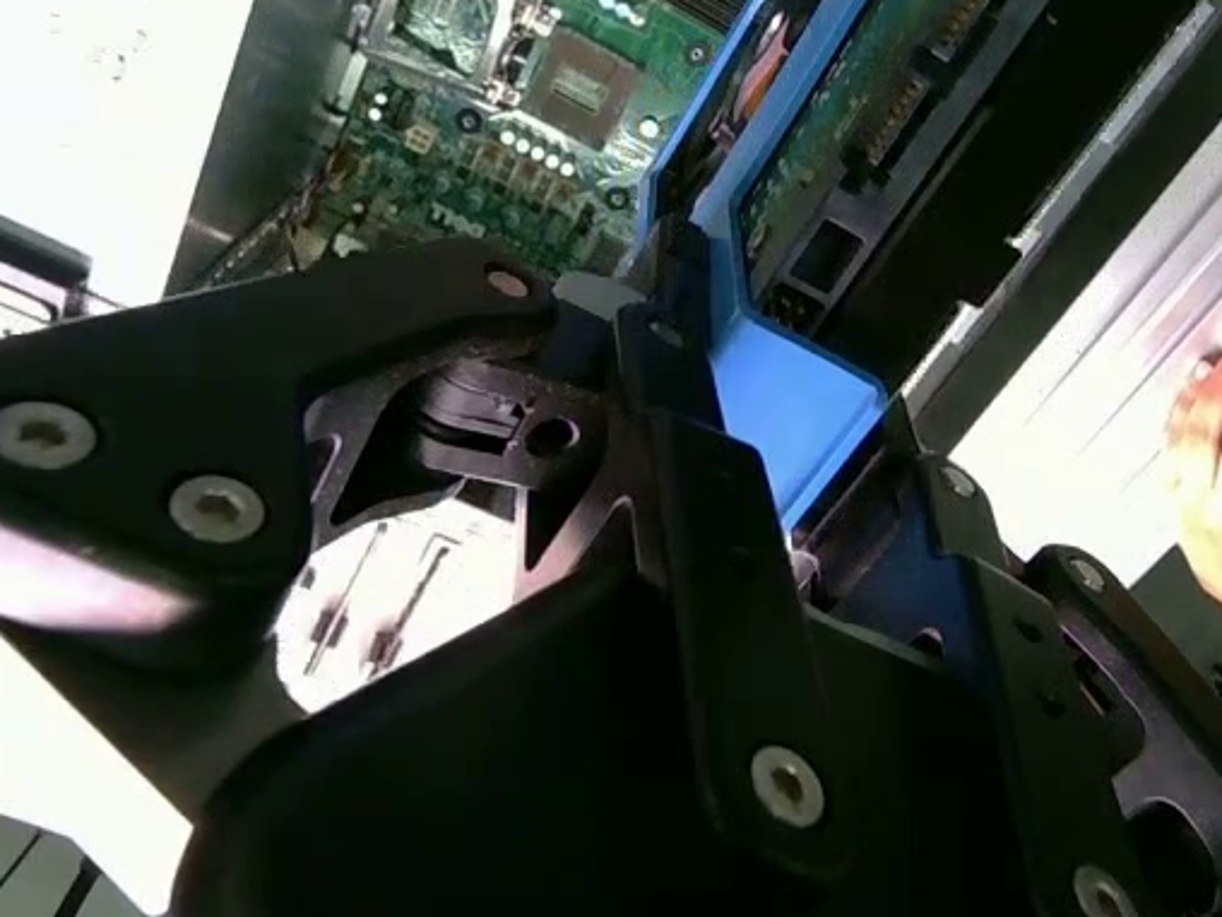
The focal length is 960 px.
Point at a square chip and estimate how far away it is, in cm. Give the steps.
Pixel: (580, 85)
Edges: (537, 66), (623, 109)
Size in the image = √((623 − 537)² + (109 − 66)²) = 96 px
True size ≈ 4.1 cm
Depth = focal length × true size ÷ size in the image = 960 × 4.1 ÷ 96 = 41.0 cm
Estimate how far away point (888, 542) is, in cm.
12.5
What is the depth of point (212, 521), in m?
0.067
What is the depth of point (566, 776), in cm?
6.6
